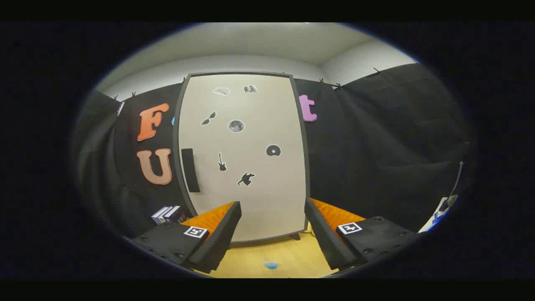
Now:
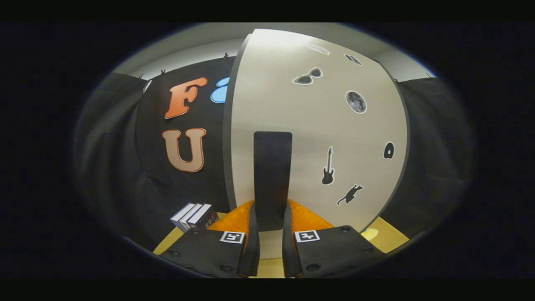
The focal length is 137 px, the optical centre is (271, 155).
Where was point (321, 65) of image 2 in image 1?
[218, 107]
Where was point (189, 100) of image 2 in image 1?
[156, 124]
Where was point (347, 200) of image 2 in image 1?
[249, 182]
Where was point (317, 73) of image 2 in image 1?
[213, 115]
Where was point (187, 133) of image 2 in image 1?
[156, 152]
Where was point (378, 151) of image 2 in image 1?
[260, 152]
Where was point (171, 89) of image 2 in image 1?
[140, 114]
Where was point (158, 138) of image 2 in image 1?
[133, 157]
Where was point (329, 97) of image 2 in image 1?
[221, 125]
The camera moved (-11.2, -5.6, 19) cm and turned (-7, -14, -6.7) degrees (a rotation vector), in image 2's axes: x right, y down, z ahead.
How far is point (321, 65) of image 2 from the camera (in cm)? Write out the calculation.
In image 1: (218, 107)
Lens distortion: too large to triangulate
Depth by eye ~ 14.8 cm
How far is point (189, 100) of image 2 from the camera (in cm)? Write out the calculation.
In image 1: (156, 124)
Lens distortion: too large to triangulate
Depth by eye ~ 59.3 cm
